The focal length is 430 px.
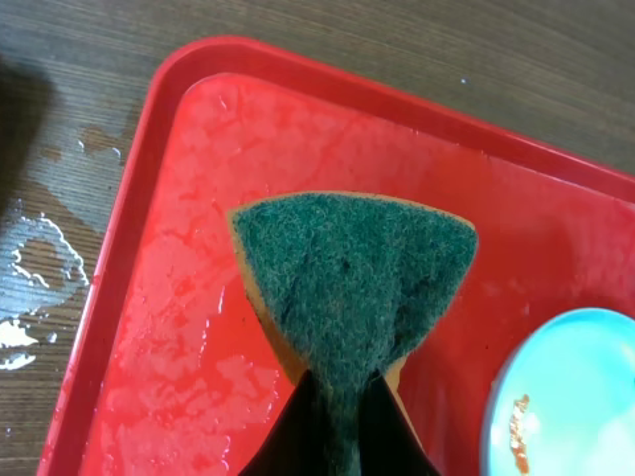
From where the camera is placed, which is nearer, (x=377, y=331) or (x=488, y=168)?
(x=377, y=331)

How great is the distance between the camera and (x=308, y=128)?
259mm

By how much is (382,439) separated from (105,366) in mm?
178

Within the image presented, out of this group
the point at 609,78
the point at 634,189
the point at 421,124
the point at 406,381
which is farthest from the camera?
the point at 609,78

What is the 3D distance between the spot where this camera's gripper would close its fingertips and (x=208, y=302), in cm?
14.1

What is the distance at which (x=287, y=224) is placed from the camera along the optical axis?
0.322 ft

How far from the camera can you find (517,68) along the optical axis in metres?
0.328

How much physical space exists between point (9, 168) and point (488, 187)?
276 mm

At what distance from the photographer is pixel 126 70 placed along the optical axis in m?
0.238

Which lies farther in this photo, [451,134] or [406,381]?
[451,134]

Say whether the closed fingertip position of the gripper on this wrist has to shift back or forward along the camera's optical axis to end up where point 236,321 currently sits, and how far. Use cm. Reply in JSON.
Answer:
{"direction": "forward", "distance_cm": 12.9}

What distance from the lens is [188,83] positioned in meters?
0.240

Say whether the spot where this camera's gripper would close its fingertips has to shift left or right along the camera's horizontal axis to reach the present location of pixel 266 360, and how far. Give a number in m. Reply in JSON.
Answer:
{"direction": "left", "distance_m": 0.031}

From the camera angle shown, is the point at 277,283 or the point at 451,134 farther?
the point at 451,134

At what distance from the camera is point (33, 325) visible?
20.0cm

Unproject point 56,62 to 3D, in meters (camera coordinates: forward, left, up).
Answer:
(0.228, 0.134, 0.090)

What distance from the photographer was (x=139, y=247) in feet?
0.714

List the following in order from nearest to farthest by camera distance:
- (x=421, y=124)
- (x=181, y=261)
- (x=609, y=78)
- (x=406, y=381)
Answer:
(x=181, y=261)
(x=406, y=381)
(x=421, y=124)
(x=609, y=78)

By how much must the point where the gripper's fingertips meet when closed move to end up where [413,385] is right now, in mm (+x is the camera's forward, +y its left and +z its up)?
(150, -51, -51)

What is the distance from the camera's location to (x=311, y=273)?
0.303 feet

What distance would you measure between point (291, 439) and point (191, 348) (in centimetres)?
16.4

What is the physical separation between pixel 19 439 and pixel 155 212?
11.4cm

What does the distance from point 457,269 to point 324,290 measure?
3.1 centimetres

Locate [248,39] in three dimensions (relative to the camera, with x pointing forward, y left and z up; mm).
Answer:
(245, 39, 112)

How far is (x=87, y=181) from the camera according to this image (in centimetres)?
22.0

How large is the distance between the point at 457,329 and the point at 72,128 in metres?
0.241

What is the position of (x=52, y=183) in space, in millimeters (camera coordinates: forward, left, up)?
(215, 128, 27)
